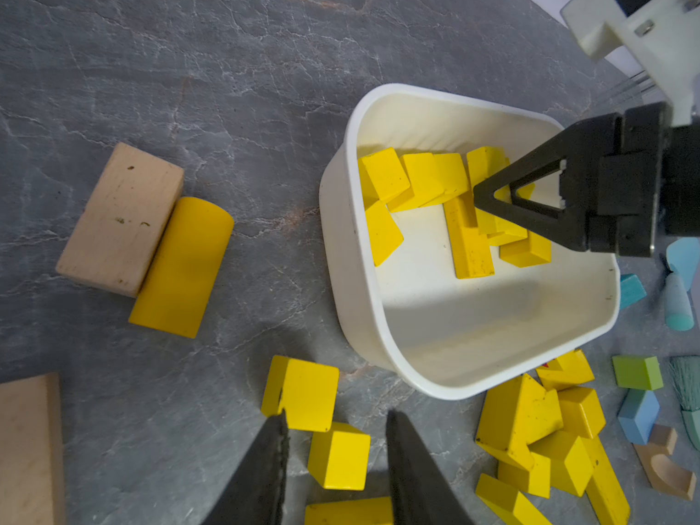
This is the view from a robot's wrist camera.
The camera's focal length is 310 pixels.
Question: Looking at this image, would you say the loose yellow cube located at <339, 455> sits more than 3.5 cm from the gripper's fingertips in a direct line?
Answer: Yes.

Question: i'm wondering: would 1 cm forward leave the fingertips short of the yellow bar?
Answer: Yes.

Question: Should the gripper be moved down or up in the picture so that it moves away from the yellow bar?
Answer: up

